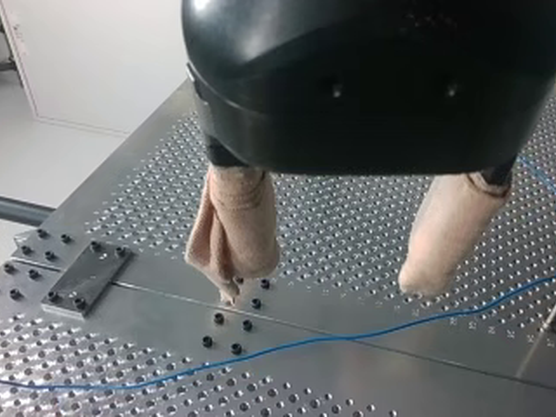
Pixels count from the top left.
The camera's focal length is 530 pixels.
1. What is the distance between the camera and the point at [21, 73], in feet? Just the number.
6
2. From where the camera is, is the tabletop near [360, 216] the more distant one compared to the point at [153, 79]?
nope
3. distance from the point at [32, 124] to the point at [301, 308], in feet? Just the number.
6
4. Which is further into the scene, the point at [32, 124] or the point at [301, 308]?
point at [32, 124]
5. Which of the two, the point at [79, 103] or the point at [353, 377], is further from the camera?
point at [79, 103]
